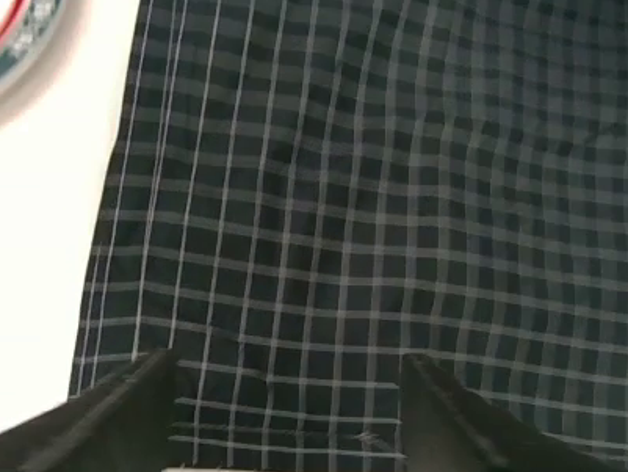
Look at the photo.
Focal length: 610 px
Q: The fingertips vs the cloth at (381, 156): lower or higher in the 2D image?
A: In the 2D image, the fingertips appear lower than the cloth at (381, 156).
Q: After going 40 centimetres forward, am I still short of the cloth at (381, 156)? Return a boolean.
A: False
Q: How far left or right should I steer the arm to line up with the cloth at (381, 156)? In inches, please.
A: Approximately 1.6 inches to the right.
